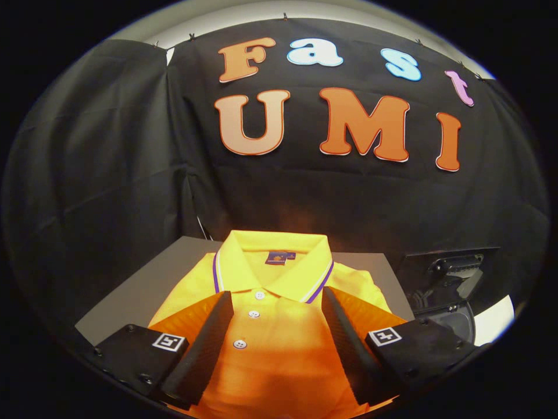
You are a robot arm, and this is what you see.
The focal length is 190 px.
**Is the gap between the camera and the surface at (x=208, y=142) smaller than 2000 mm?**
yep

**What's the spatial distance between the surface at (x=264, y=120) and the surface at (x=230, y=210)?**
491 mm

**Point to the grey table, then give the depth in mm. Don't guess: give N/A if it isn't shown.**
(x=142, y=291), 205 mm

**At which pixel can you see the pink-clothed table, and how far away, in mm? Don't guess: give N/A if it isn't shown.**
N/A

